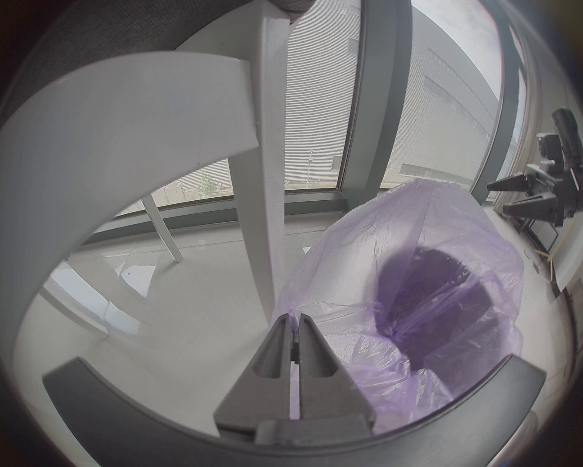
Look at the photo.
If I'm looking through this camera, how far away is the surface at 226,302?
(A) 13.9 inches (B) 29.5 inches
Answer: A
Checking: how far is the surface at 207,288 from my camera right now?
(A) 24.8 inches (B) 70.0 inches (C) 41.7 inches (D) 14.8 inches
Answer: D
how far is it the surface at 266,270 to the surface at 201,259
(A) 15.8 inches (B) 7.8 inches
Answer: A
